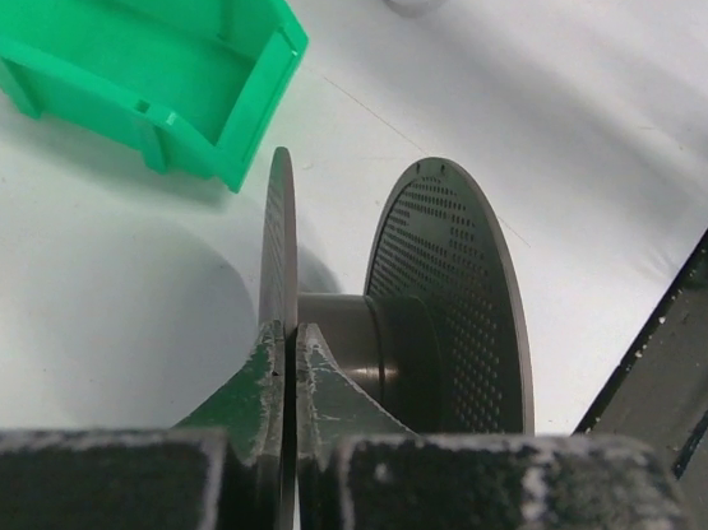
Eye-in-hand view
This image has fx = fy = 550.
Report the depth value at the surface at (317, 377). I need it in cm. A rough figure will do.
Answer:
Maybe 10 cm.
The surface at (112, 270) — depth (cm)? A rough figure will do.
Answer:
It's roughly 32 cm from the lens.
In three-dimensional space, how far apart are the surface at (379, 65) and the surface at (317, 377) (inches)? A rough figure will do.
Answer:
14 in
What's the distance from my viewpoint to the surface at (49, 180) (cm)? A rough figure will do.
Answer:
About 33 cm.
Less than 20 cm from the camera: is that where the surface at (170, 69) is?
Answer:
Nope.
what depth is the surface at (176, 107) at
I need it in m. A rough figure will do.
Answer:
0.36 m or so.
